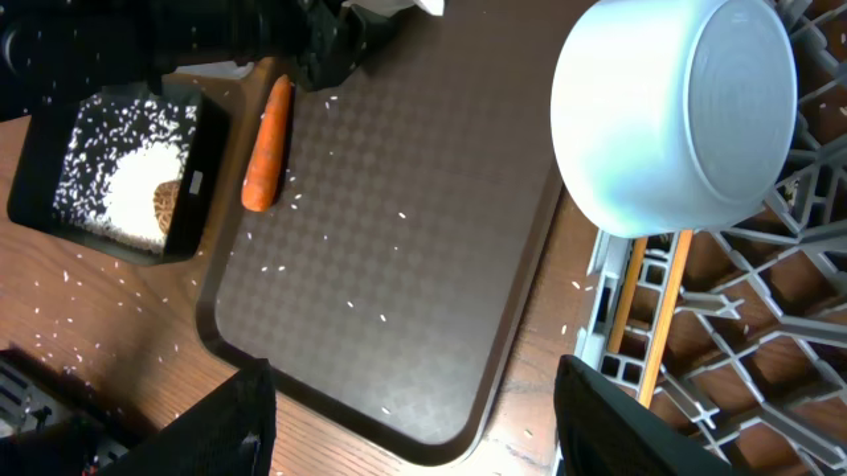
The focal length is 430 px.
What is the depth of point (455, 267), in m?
0.345
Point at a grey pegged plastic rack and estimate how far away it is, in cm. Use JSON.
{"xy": [794, 304], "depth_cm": 26.7}
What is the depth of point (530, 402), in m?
0.315
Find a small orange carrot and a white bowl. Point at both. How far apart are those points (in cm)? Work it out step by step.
Small orange carrot: at (266, 143), depth ~ 40.1 cm
White bowl: at (682, 113), depth ~ 15.9 cm
Gap across the image ~ 24.4 cm
Depth gap = 40.1 - 15.9 = 24.2 cm
Distance = sqrt(gap across the image**2 + depth gap**2) = sqrt(24.4**2 + 24.2**2) = 34.4 cm
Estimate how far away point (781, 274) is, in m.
0.270
